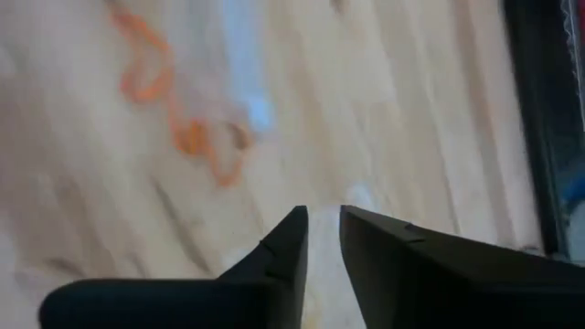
Checking: how far is the point at (473, 84) from my camera right now, in millimeters? Answer in JSON. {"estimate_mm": 349}
Find the depth of the point at (402, 19). Report lengths in millimeters. Answer in JSON. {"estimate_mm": 309}
How far away does the point at (341, 63) sit from the point where this was shot, in millimeters? Answer in JSON. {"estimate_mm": 286}
In this picture, how far from the camera is the point at (66, 88), in millimeters? Answer in JSON. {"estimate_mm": 211}
Has the point at (348, 79) got more than 600mm of space between it and the camera? Answer in JSON. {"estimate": false}
